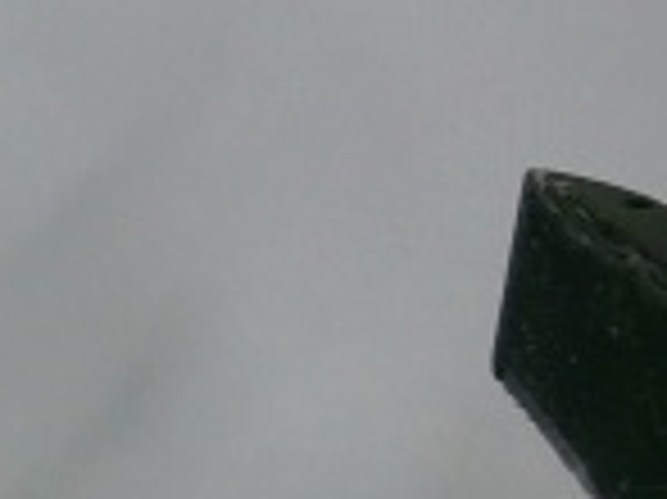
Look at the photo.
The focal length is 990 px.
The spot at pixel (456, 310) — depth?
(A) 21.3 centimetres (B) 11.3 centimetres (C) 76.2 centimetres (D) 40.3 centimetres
(A) 21.3 centimetres
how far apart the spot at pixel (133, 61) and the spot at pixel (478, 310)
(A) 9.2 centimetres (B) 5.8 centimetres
(A) 9.2 centimetres
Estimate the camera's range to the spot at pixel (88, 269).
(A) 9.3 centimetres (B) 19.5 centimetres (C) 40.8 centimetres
(B) 19.5 centimetres
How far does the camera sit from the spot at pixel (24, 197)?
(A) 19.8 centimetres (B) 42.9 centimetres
(A) 19.8 centimetres
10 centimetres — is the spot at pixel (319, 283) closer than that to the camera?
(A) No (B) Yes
(A) No
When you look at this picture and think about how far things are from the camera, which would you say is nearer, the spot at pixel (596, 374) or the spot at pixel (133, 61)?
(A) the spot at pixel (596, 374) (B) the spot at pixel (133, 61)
(A) the spot at pixel (596, 374)
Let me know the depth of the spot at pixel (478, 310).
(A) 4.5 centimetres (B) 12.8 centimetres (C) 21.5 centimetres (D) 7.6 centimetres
(C) 21.5 centimetres
